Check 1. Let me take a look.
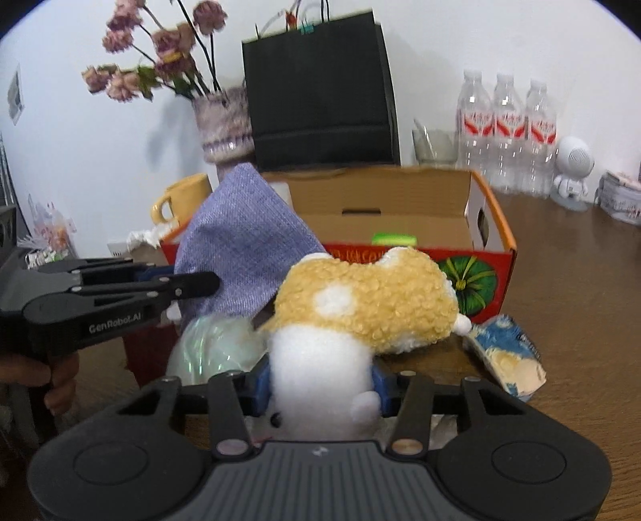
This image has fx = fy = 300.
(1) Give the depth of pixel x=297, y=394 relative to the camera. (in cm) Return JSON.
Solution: {"value_cm": 10.8}
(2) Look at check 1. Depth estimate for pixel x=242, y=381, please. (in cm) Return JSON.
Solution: {"value_cm": 9.7}
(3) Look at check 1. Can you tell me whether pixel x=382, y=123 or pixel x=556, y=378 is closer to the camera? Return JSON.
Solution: {"value": "pixel x=556, y=378"}
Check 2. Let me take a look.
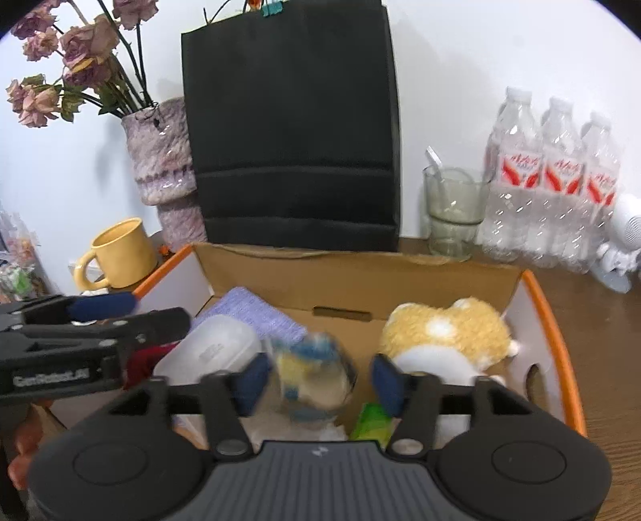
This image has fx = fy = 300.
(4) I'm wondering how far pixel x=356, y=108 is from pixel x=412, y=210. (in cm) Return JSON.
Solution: {"value_cm": 19.7}
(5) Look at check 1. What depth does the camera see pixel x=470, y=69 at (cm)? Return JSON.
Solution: {"value_cm": 38.5}
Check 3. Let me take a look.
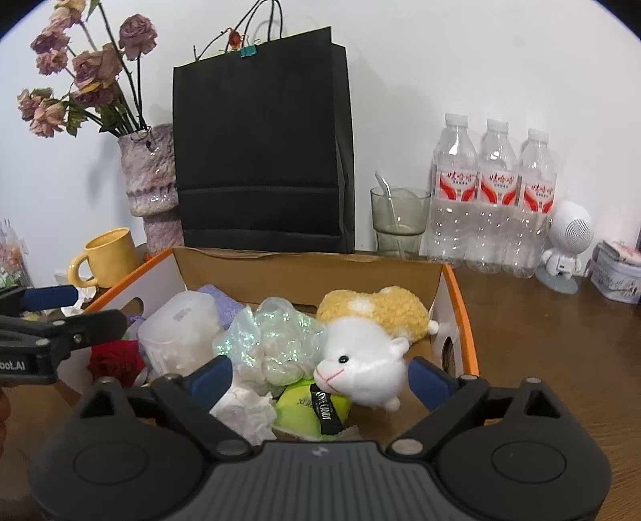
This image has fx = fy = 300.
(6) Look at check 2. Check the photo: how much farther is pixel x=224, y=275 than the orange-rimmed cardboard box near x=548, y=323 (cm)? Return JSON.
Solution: {"value_cm": 15.8}
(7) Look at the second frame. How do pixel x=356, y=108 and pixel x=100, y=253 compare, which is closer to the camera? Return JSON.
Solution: {"value": "pixel x=356, y=108"}
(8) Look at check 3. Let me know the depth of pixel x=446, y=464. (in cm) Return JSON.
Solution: {"value_cm": 4.8}
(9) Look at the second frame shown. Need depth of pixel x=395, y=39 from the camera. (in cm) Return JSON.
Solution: {"value_cm": 27.0}
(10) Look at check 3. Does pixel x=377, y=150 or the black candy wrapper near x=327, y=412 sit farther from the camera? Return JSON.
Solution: {"value": "pixel x=377, y=150"}
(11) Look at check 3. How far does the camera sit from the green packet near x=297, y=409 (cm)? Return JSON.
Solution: {"value_cm": 20.0}
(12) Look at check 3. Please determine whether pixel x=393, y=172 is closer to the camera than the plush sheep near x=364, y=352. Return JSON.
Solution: {"value": false}
